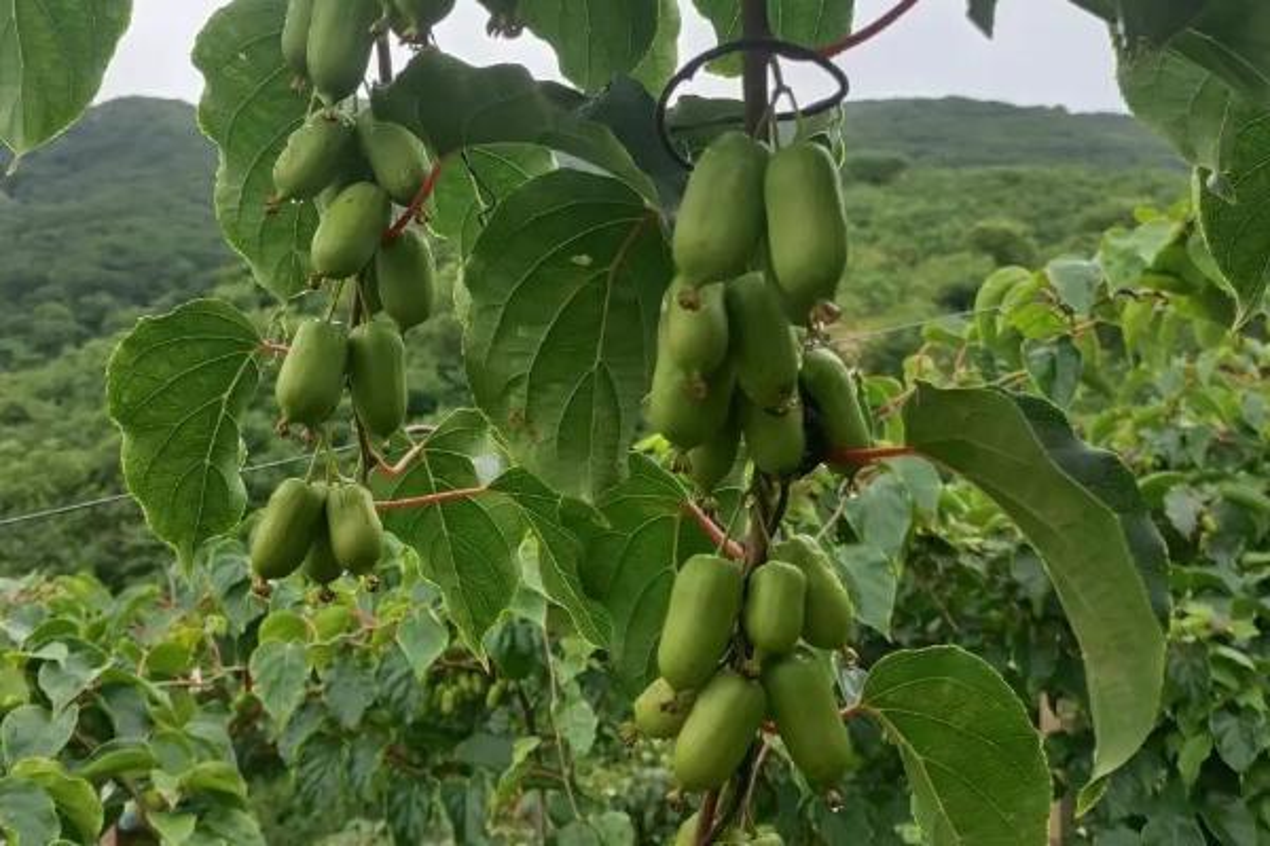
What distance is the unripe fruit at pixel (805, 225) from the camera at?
43.7 cm

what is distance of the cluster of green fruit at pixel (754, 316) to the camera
45.5 cm

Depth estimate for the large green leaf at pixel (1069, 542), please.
43.6 cm

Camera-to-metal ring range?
46.5 cm

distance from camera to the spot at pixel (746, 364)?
45.7 cm

